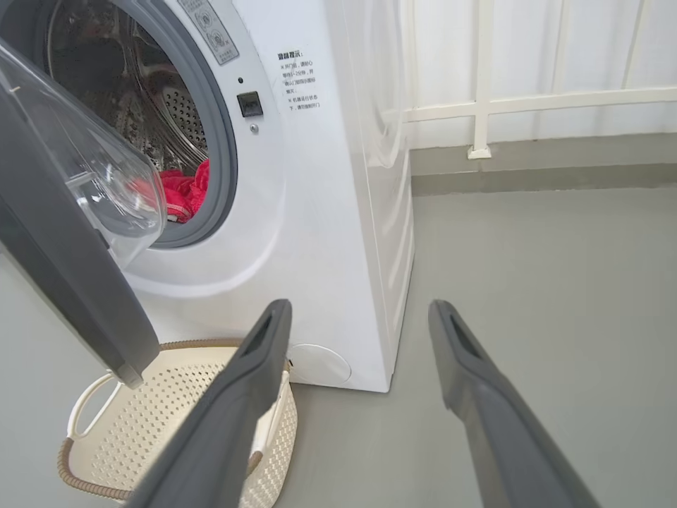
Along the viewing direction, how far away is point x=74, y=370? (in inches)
Roughly 30.3 inches
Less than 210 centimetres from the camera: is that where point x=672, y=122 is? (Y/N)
Y
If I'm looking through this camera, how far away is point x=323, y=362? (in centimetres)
Roughly 55.1 centimetres
